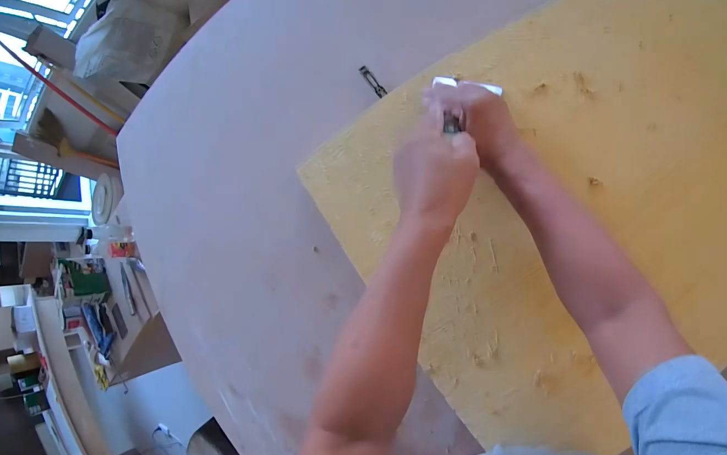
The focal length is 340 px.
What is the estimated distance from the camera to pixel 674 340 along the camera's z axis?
18.8 cm

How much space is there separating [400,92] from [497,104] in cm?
16.1

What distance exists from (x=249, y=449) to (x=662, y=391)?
2.372 feet

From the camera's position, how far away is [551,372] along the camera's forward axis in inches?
15.33

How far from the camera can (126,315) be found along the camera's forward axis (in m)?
0.93

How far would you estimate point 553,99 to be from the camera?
0.40 metres

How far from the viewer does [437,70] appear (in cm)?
45.9

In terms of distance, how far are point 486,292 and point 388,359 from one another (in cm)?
21.3

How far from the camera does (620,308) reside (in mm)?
228

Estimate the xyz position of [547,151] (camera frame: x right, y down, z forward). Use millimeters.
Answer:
(247, -109, 406)

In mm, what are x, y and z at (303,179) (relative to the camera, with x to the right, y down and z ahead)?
(-96, -75, 523)

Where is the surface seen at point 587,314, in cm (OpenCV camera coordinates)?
(21.1, 8.2, 26.4)

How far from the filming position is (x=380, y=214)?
0.47m

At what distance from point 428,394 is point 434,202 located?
32.3cm

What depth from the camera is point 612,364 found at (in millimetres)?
219

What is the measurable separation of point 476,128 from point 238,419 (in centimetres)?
67.2

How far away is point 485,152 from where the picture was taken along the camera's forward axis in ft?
1.17
